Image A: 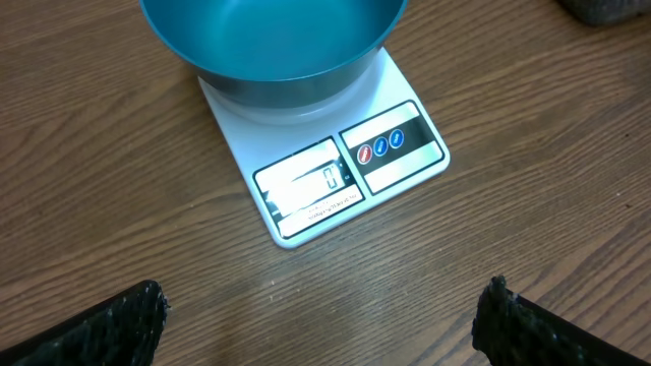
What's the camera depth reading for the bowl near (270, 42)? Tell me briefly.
The scene depth at the bowl near (270, 42) is 10.1 inches.
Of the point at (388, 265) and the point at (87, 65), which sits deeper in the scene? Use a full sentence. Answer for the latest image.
Between the point at (87, 65) and the point at (388, 265), the one that lies farther from the camera is the point at (87, 65).
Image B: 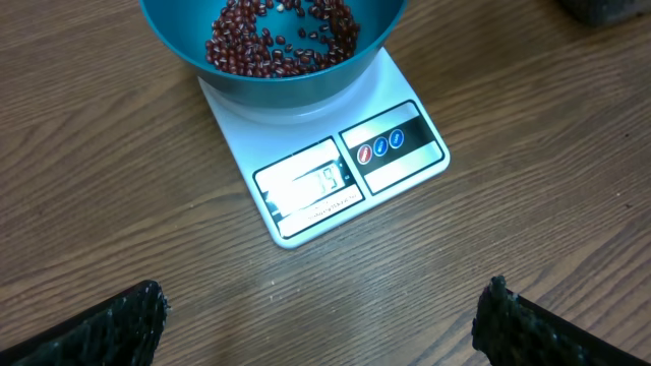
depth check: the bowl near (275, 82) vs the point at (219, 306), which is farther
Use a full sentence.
Of the two, the bowl near (275, 82) and the point at (219, 306), the farther is the point at (219, 306).
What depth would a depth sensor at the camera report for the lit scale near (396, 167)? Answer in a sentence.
The distance between the camera and the lit scale near (396, 167) comes out to 10.0 inches.
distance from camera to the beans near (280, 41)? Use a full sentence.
The beans near (280, 41) have a depth from the camera of 10.0 inches.
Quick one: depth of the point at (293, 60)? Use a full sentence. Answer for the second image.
The estimated depth of the point at (293, 60) from the camera is 9.8 inches.
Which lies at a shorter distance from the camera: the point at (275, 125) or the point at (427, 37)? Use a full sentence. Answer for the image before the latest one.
Weighing the point at (275, 125) against the point at (427, 37) for camera distance, the nearer is the point at (275, 125).
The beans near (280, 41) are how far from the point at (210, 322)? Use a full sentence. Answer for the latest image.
The actual distance between the point at (210, 322) and the beans near (280, 41) is close to 8.5 inches.
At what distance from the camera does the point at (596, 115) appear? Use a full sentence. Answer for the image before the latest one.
The distance between the lens and the point at (596, 115) is 11.4 inches.
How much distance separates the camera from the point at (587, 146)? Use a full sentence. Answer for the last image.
The distance from the camera to the point at (587, 146) is 11.1 inches.
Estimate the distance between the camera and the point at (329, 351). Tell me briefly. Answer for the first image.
The depth of the point at (329, 351) is 9.0 inches.
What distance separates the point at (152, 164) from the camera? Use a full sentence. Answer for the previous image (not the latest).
Judging by eye, the point at (152, 164) is 10.6 inches from the camera.
